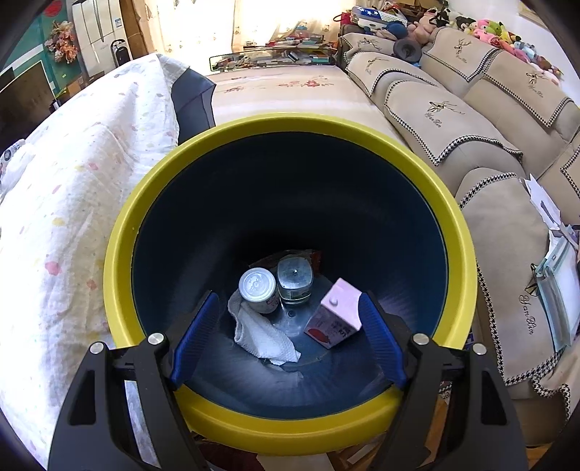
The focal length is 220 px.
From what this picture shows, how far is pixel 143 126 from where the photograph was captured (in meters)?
0.20

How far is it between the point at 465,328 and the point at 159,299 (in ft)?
0.63

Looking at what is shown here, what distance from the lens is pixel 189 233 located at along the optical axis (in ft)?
0.61

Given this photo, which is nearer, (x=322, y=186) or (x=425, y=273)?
(x=425, y=273)

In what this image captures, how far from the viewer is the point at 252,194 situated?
0.705 ft

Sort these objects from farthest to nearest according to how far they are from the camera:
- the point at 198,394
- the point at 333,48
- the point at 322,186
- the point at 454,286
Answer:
1. the point at 333,48
2. the point at 322,186
3. the point at 454,286
4. the point at 198,394

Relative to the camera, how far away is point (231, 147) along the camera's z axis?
17.9cm

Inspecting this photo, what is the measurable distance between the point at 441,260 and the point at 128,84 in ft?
1.28

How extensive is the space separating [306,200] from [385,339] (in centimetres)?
16.9

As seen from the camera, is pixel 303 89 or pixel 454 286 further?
pixel 303 89

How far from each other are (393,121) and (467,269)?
3.778 feet

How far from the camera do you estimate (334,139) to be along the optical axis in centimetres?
17.7

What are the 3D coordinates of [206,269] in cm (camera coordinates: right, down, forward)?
(-8.3, 3.3, 21.3)

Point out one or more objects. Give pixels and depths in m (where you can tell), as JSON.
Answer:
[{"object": "pink carton", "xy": [335, 314]}, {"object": "tissue", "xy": [260, 333]}, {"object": "can", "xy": [259, 290]}, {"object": "yellow-rimmed bin", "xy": [119, 254], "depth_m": 0.108}, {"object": "glass jar", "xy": [294, 277]}]

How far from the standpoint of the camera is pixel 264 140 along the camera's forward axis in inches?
7.24

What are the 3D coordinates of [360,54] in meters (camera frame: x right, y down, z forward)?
(0.551, -1.405, 1.217)

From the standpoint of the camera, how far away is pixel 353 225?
0.22 meters

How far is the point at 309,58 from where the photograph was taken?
5.547 ft
